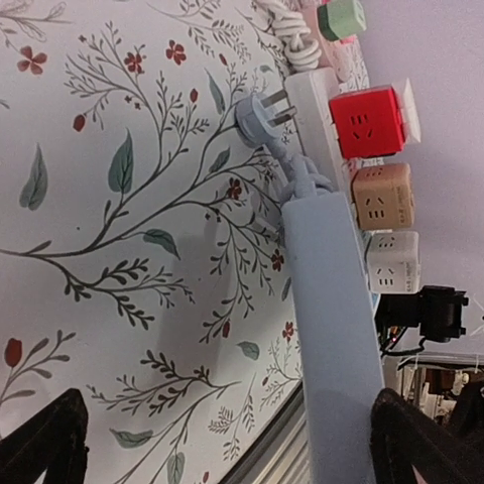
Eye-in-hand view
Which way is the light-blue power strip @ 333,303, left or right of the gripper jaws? Right.
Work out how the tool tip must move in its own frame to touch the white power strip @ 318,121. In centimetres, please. Right 7.8 cm, up 5.9 cm and forward 24.4 cm.
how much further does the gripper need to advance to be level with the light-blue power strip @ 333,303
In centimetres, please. Roughly 3.3 cm.
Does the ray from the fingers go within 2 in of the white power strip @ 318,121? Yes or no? No
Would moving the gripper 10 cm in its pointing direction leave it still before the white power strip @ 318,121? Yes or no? Yes
